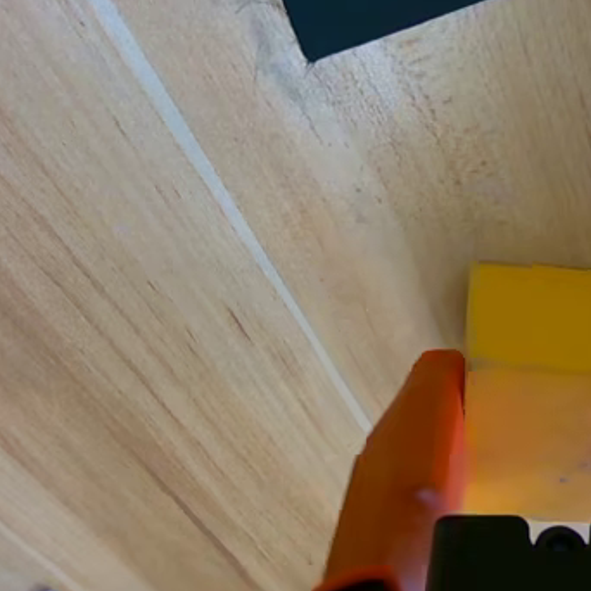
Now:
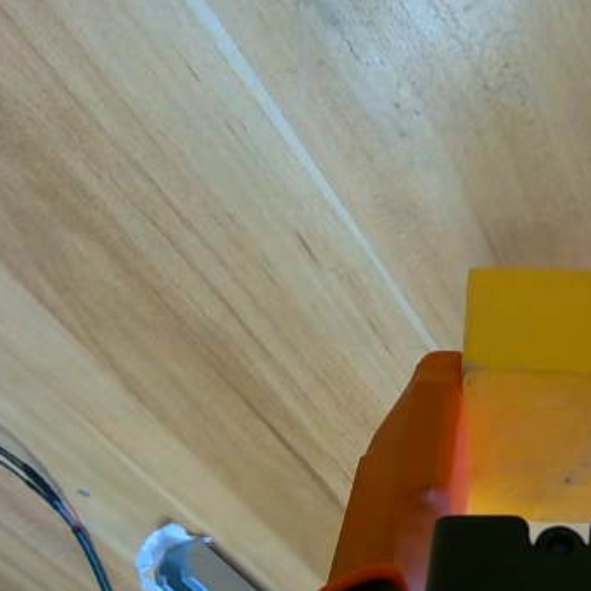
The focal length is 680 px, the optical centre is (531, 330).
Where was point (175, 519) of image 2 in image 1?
[53, 587]
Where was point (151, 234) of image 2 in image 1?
[53, 294]
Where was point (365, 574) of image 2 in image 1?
on the gripper
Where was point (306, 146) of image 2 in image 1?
[249, 220]
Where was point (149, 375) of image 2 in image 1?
[37, 440]
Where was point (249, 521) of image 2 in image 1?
out of view
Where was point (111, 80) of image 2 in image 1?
[18, 125]
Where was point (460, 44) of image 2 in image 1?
[435, 136]
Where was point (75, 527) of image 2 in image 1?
out of view
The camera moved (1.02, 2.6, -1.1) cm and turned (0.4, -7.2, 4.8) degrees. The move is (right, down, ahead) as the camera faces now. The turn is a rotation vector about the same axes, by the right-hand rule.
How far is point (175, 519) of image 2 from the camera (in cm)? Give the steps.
Match in image 1: (53, 587)
Lens distortion: too large to triangulate
Depth by eye ~ 23.0 cm
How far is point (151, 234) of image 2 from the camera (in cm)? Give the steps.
Match in image 1: (53, 294)
Lens distortion: too large to triangulate
Depth by eye ~ 17.2 cm
